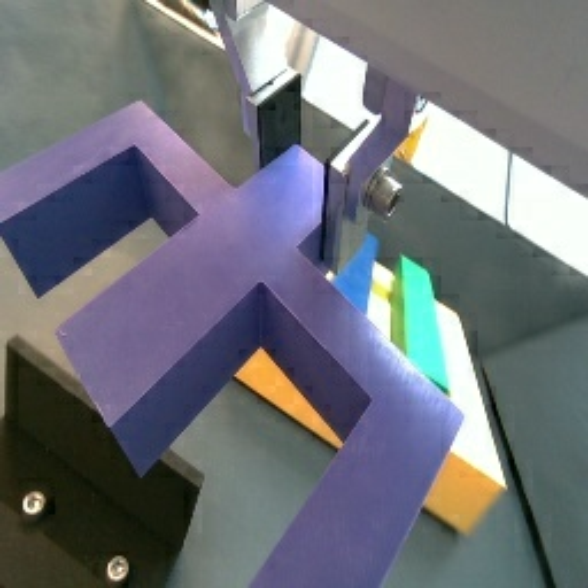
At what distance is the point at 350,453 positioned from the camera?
89mm

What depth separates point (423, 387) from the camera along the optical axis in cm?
9.9

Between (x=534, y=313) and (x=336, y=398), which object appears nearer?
(x=336, y=398)

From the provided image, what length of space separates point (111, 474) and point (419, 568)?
0.721 ft

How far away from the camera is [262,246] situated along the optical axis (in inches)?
4.66

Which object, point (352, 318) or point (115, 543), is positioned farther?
point (115, 543)

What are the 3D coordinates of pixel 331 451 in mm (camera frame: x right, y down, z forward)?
(38, 101, 305)

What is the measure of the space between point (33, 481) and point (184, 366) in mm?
157

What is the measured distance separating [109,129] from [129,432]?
0.10m

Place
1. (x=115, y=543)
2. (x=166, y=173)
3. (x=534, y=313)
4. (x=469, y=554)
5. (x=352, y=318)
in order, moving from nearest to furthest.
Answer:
1. (x=352, y=318)
2. (x=166, y=173)
3. (x=115, y=543)
4. (x=469, y=554)
5. (x=534, y=313)

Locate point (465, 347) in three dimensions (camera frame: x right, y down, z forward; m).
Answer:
(0.207, 0.048, 0.415)

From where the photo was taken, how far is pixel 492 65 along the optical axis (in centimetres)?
6.0

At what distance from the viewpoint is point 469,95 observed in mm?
64

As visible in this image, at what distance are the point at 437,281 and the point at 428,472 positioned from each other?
0.50 metres

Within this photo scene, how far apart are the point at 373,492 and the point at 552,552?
0.34 metres

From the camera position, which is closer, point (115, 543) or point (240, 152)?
point (115, 543)

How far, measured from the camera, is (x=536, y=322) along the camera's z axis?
1.706 feet

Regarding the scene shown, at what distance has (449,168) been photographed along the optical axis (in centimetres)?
62.9

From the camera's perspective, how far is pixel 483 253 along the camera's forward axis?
1.721 feet

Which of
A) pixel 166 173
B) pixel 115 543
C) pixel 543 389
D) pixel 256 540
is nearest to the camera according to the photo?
pixel 166 173

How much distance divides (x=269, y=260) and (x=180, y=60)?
549 millimetres

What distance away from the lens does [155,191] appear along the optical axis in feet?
0.47

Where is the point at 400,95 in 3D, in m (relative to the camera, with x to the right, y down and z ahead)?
(0.031, -0.040, 0.096)
